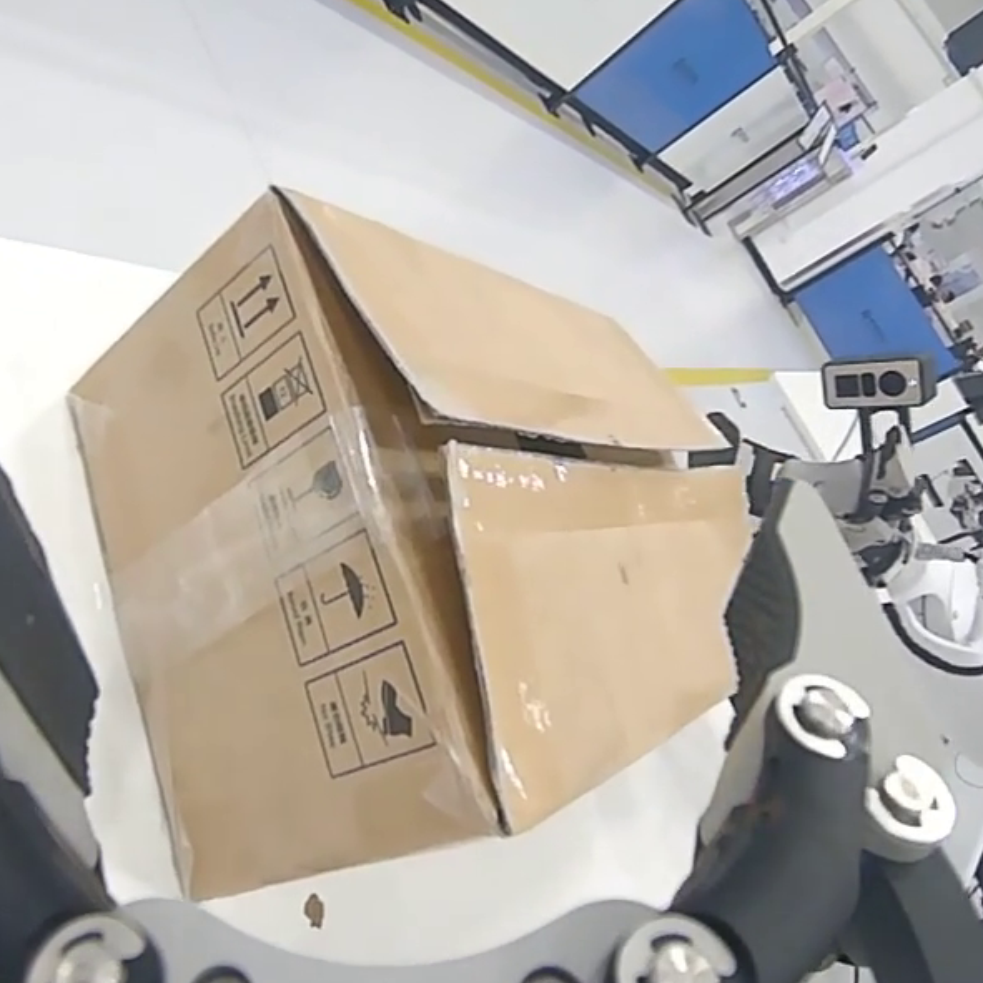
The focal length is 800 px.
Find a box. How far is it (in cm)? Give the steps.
Position in the image: (416, 554)
Endpoints: (357, 217), (491, 834)
Size in the image = √((491 - 357)² + (834 - 217)²) = 631 px
Actual size ≈ 22.2 cm
Depth = focal length × actual size / size in the image = 800 × 22.2 / 631 = 28.1 cm
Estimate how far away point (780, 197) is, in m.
5.826
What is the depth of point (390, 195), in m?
2.259
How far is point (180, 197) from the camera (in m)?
1.560
